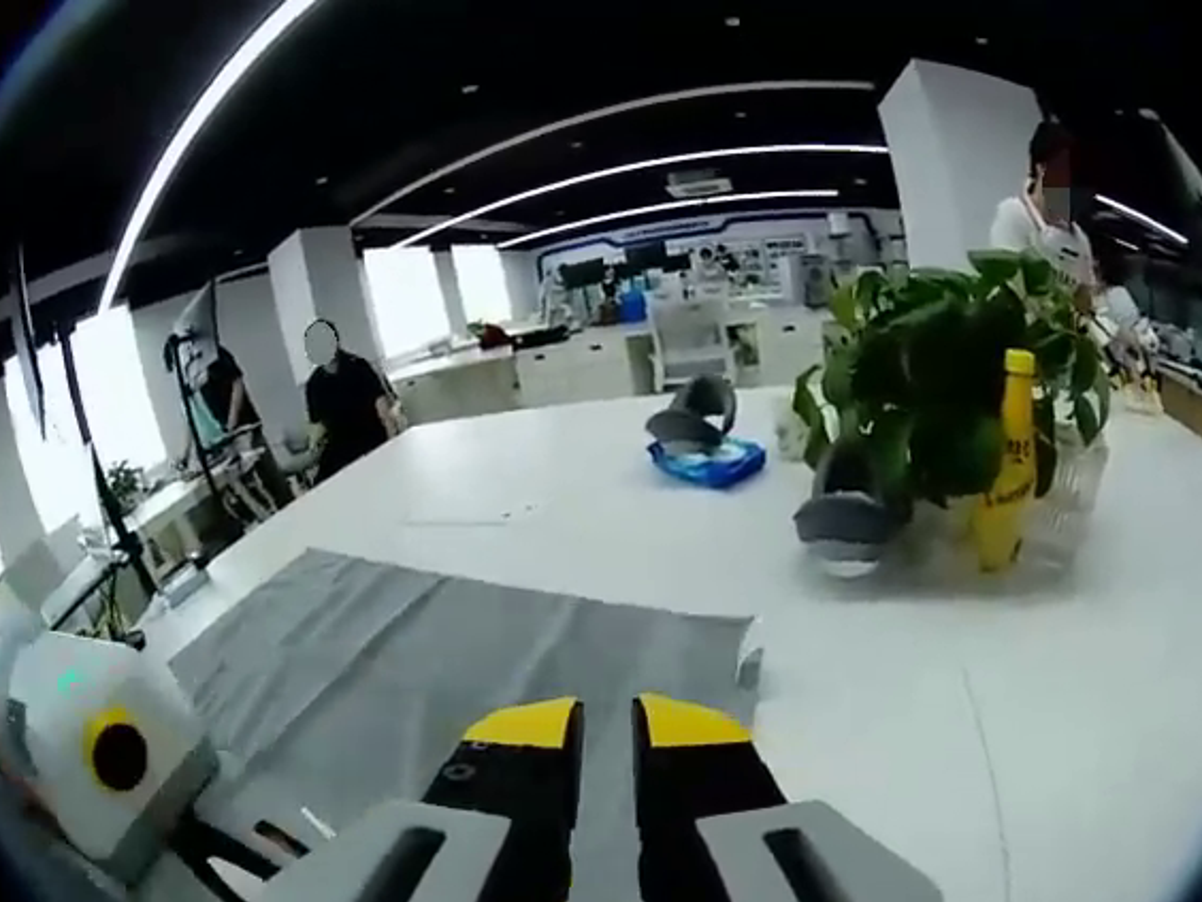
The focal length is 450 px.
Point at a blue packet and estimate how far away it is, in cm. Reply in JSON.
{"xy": [736, 459], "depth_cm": 58.5}
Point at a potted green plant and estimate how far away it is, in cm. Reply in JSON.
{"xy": [906, 389], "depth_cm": 31.1}
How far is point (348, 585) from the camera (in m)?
0.527
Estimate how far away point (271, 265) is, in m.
3.367
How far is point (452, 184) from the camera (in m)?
3.860
